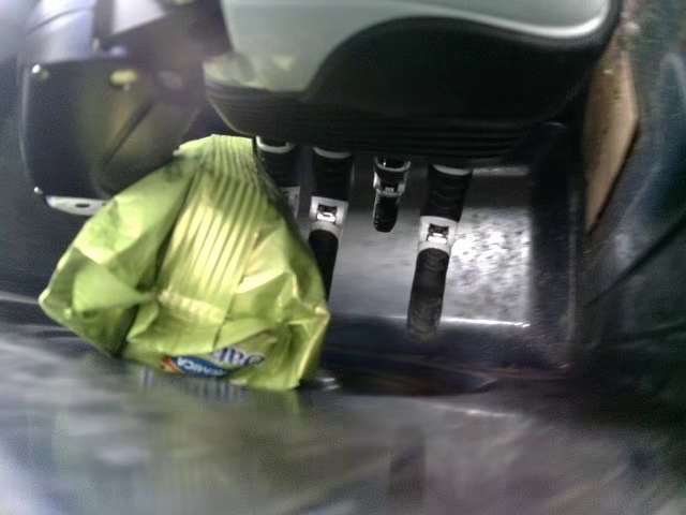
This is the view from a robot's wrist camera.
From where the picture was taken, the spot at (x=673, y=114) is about 73 mm away.
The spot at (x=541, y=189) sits 292 mm from the camera.
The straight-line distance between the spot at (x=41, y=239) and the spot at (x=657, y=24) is 313 mm.
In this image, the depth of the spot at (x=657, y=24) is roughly 71 mm.
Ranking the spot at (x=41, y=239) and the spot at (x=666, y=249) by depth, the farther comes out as the spot at (x=41, y=239).
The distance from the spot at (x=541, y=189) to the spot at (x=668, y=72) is 229 mm.
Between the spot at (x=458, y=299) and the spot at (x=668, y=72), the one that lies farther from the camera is the spot at (x=458, y=299).
